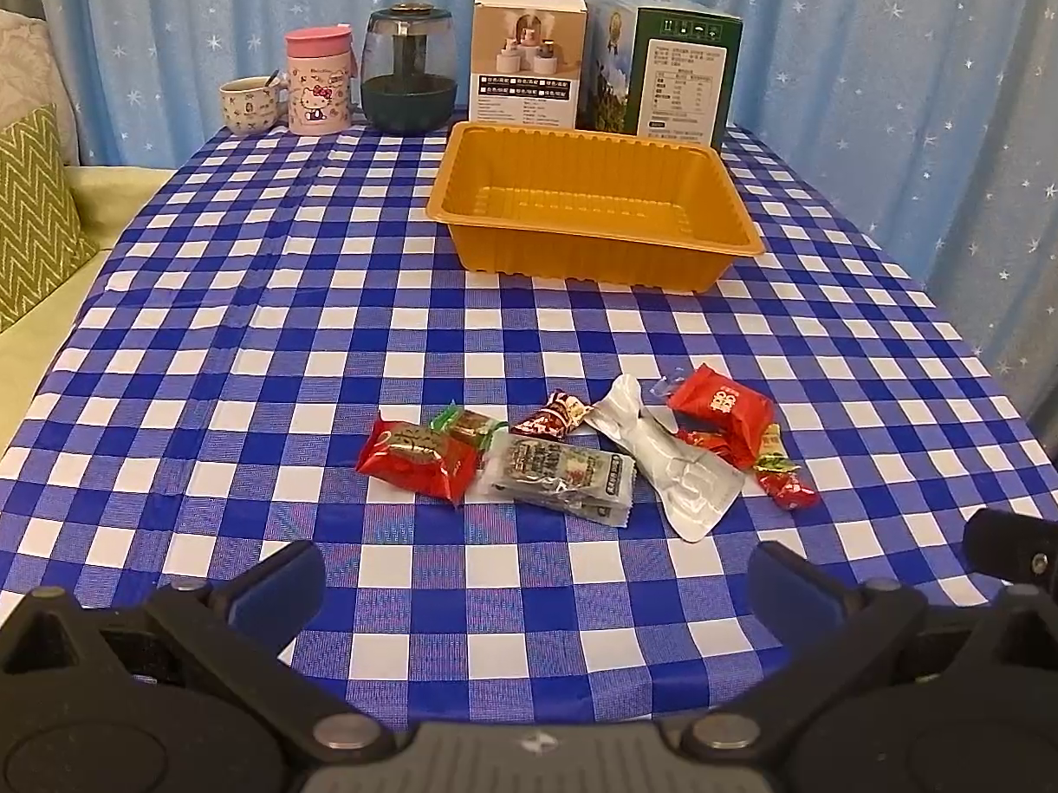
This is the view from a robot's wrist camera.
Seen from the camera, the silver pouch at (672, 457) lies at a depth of 37.2 cm.
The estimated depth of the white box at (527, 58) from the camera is 70.0 cm.
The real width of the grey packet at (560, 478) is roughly 3.9 cm.
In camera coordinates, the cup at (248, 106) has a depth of 73.8 cm.
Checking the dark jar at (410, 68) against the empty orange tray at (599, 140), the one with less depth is the empty orange tray.
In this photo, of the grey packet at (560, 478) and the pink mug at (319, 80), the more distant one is the pink mug.
